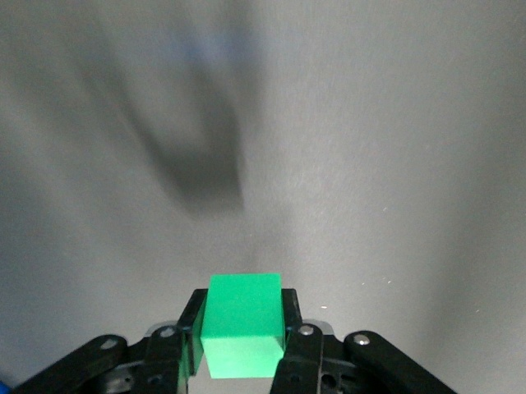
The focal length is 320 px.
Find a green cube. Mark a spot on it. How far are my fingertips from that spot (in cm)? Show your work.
Where the fingertips would meet: pixel (245, 320), depth: about 16.4 cm
Green cube: pixel (243, 322), depth: about 13.5 cm
Forward = object depth - fingertip depth = 13.5 - 16.4 = -2.9 cm
Right of the fingertips: about 0.1 cm
Down from the fingertips: about -1.0 cm
Total distance = sqrt(forward^2 + right^2 + down^2) = sqrt((-2.9)^2 + 0.1^2 + (-1.0)^2) = 3.1 cm
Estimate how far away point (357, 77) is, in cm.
16.6
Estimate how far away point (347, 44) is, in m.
0.157
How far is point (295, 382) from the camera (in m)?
0.084
